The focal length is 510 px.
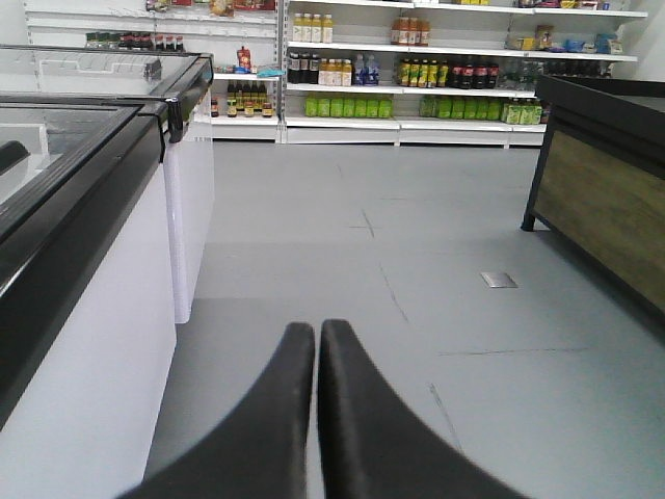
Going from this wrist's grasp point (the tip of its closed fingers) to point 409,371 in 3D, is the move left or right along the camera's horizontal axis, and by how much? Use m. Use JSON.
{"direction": "right", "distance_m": 0.272}

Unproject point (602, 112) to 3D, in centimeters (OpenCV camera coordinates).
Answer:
(103.9, -41.7, 189.8)

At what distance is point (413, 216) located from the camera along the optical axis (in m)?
2.680

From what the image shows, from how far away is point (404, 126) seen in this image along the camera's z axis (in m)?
3.918

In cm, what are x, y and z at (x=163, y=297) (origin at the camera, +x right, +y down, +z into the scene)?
(-29.2, 13.4, 96.0)

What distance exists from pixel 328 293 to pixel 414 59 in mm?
2677

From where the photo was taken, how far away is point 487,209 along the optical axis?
283.4cm

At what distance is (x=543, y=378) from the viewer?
156.1 cm

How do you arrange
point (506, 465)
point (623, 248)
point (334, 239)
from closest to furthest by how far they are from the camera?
point (506, 465) < point (623, 248) < point (334, 239)

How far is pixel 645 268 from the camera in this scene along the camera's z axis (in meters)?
1.791

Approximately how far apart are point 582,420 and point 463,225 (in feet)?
4.317

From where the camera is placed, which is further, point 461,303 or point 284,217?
point 284,217

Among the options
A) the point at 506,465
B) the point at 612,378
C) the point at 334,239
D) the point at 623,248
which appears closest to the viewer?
the point at 506,465

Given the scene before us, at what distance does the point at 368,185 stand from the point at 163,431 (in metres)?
2.081

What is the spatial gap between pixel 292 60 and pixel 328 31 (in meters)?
0.344

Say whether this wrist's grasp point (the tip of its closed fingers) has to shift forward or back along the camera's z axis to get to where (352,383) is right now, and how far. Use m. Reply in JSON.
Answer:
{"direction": "back", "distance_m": 0.031}

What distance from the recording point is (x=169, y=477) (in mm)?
61

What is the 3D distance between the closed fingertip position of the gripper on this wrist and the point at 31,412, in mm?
376

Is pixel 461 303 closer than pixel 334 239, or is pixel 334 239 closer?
pixel 461 303

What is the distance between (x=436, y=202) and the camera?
2898 mm

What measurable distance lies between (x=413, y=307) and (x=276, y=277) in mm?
543

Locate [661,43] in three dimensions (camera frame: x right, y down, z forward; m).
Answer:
(2.610, -1.398, 3.924)

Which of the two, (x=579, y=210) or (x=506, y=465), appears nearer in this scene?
(x=506, y=465)

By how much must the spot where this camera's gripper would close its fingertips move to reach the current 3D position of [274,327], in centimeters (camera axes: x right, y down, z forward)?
(-15.1, 31.2, 159.8)

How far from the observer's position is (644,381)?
1.578 metres

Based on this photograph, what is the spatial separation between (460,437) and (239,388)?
23.94 inches

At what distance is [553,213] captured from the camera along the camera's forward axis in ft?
7.712
